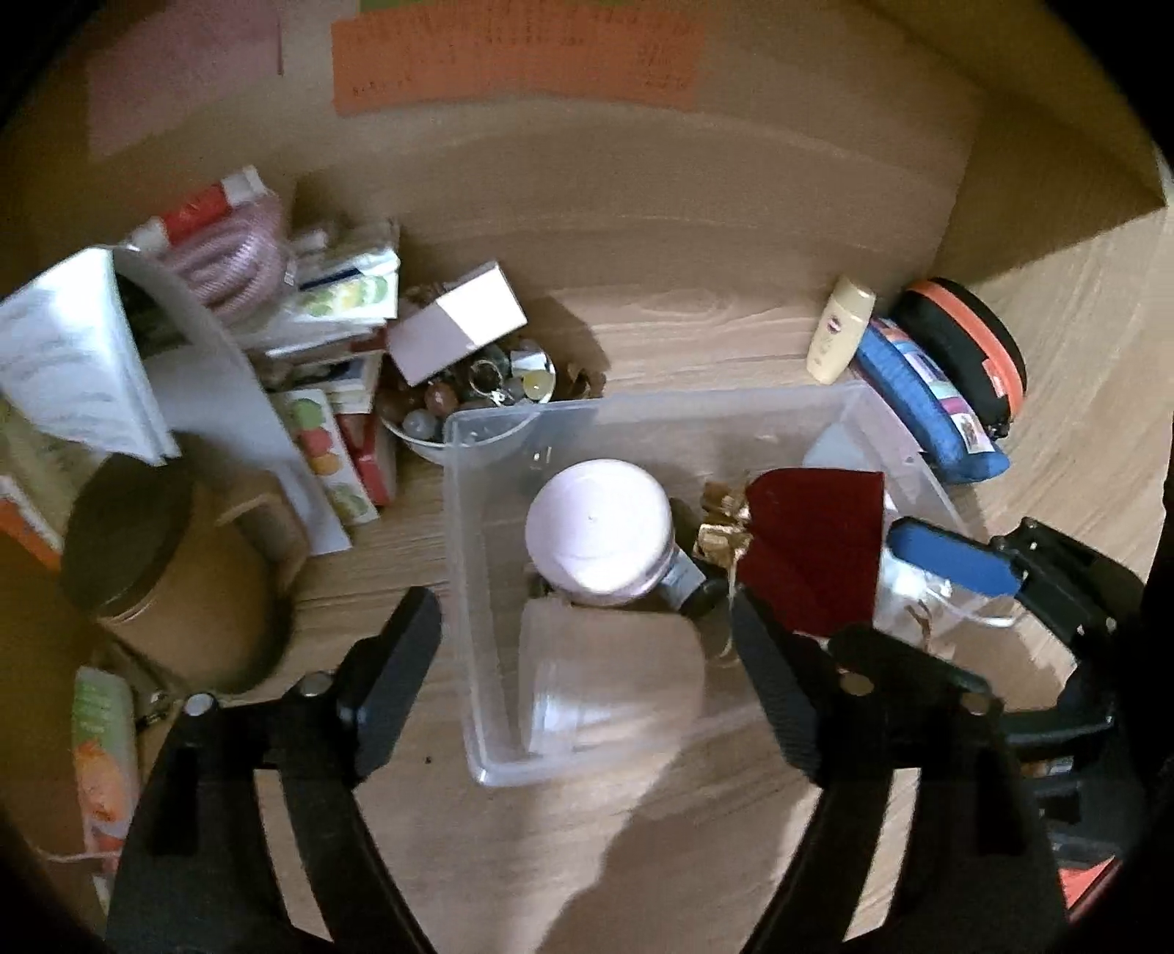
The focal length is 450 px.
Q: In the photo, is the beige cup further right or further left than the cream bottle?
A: left
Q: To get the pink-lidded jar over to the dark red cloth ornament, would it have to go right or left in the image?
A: right
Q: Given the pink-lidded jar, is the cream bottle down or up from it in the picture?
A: up
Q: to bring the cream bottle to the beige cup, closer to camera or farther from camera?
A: closer
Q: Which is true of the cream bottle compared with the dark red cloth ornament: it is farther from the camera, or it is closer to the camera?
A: farther
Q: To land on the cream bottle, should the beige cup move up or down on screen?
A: up
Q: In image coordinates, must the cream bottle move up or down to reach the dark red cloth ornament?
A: down
